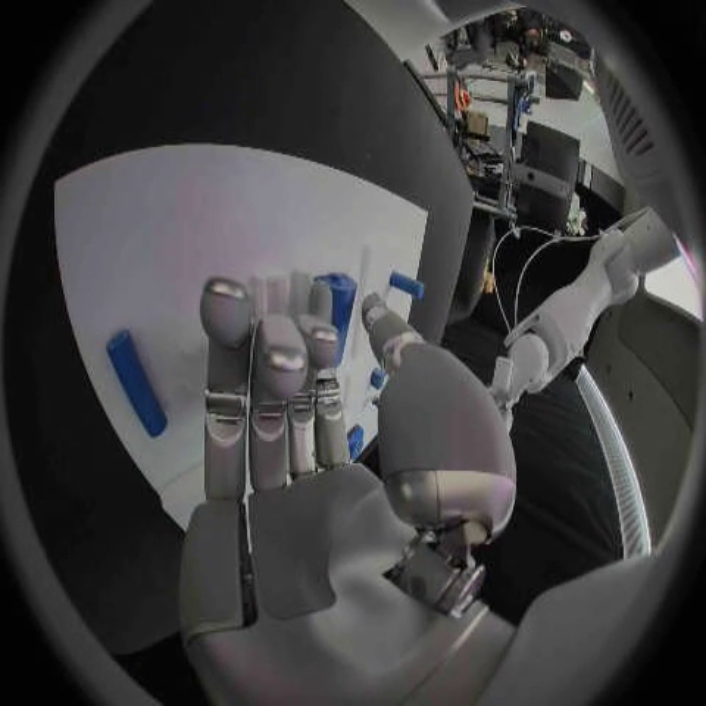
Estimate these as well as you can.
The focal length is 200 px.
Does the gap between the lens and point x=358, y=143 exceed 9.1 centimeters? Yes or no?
Yes
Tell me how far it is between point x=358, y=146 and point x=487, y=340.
258.8 centimeters
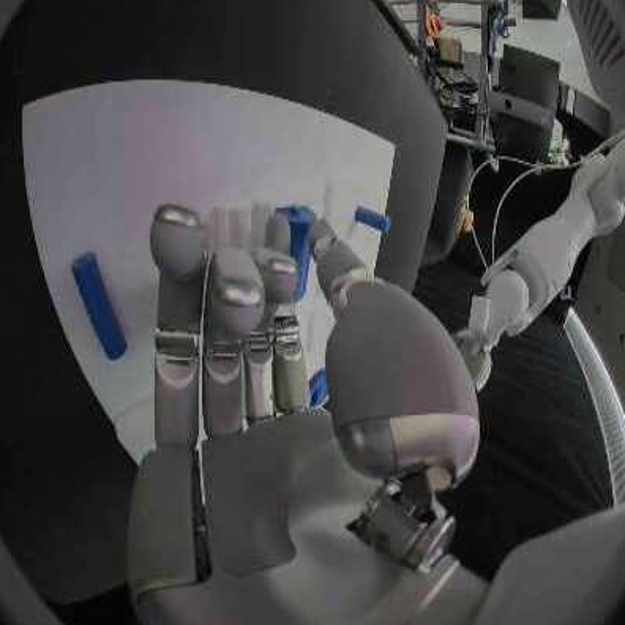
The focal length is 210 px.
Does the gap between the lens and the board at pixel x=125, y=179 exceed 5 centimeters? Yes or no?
Yes
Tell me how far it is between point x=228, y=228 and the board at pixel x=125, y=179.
7.3 centimeters
